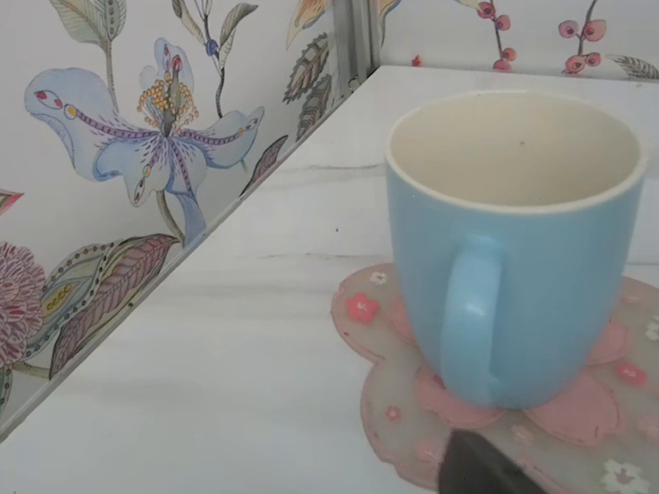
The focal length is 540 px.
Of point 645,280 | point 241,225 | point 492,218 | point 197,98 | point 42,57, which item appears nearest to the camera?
point 492,218

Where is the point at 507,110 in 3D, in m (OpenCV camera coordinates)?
(0.072, -0.056, 0.248)

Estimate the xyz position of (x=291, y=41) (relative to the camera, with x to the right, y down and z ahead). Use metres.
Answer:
(-0.037, -0.185, 0.506)

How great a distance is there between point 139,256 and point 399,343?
8.13 inches

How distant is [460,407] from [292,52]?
0.354 meters

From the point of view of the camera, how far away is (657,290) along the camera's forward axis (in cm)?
30.7

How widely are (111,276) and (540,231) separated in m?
0.289

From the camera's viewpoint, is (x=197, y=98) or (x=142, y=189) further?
(x=197, y=98)

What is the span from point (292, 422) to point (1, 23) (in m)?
0.246

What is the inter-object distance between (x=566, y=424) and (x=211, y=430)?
0.145 meters

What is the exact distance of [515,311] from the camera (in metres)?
0.211

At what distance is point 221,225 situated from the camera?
0.373 m

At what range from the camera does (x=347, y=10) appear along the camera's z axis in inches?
21.90

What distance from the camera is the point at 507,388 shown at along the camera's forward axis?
0.795ft

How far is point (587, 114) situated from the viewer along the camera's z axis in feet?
0.758

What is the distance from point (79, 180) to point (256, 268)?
128 millimetres

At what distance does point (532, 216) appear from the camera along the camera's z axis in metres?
0.185

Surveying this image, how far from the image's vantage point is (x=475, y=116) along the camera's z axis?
25.0cm

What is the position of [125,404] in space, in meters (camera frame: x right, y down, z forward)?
(-0.104, 0.075, 0.269)

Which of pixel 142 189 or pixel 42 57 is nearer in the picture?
pixel 42 57

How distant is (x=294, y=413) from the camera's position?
263 millimetres

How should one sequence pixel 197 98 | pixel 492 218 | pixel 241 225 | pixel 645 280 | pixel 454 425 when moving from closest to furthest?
pixel 492 218, pixel 454 425, pixel 645 280, pixel 241 225, pixel 197 98

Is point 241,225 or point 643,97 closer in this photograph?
point 241,225
